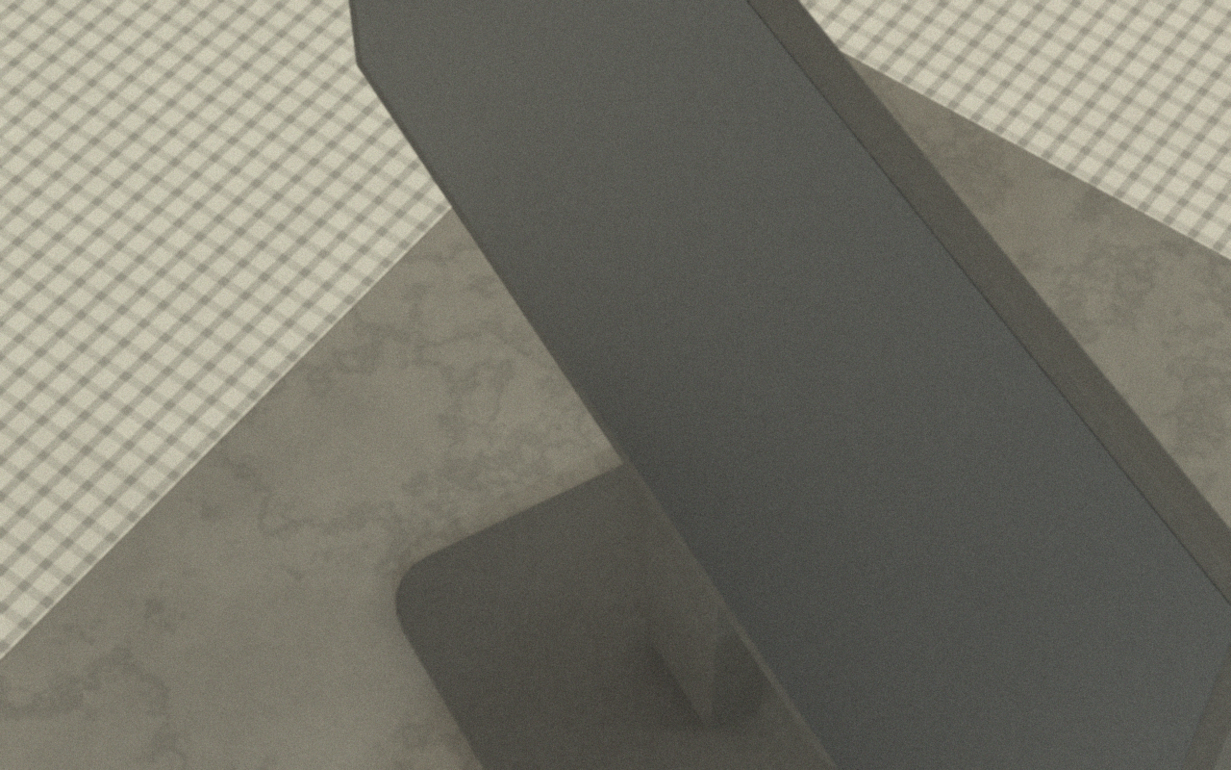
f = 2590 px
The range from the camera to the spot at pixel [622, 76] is 83.0 cm.
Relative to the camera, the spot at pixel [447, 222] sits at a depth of 127.0 cm.
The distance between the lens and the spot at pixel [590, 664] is 111.8 cm.
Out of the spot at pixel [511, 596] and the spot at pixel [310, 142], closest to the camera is the spot at pixel [511, 596].
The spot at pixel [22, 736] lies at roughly 111.0 cm from the camera.
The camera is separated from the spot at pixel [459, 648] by 112.3 cm.
